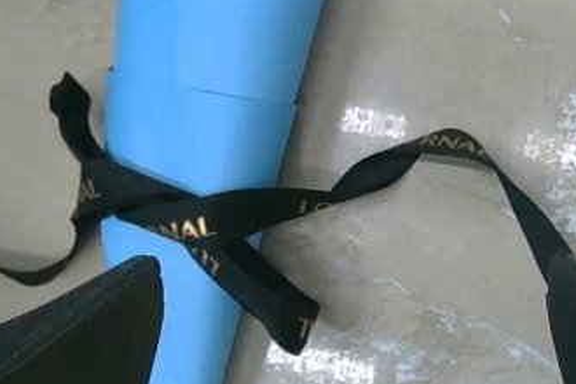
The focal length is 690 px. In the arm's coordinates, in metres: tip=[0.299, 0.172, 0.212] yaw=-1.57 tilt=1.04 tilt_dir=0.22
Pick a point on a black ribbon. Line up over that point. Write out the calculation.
Black ribbon: pixel (215, 224)
Spot straight below the gripper: (497, 270)
Error right in the image ≈ -0.120 m
Error up in the image ≈ 0.021 m
Image right, in the arm's axes = (cos(yaw), sin(yaw)) = (cos(-1.57), sin(-1.57)) = (0.001, -1.000)
Image up, in the arm's axes = (-sin(yaw), cos(yaw)) = (1.000, 0.001)
Move = error right × image right + error up × image up = -0.120 × (0.001, -1.000) + 0.021 × (1.000, 0.001) = (0.021, 0.120) m
Goal = tip + move = (0.299, 0.172) + (0.021, 0.120) = (0.320, 0.292) m
Distance to move = √(0.021² + 0.120²) = 0.122 m
Lined up before the move (within 0.02 m)? 0.122 ≥ 0.02, so no
